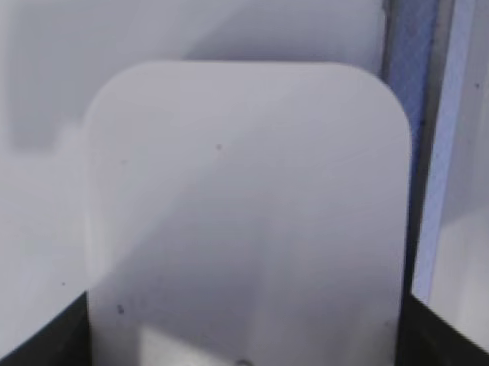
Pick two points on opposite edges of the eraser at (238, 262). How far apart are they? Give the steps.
True size ≈ 6.2 cm
Edge pixels: (88, 262), (403, 262)
Size in the image = 403 - 88 = 315 px
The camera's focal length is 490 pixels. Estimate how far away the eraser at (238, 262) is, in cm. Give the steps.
Depth = focal length · true size / size in the image = 490 · 6.2 / 315 = 9.6 cm
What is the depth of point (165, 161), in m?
0.093
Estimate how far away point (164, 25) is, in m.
0.114
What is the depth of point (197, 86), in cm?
9.3
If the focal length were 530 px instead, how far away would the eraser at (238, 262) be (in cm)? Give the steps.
Depth = focal length · true size / size in the image = 530 · 6.2 / 315 = 10.4 cm
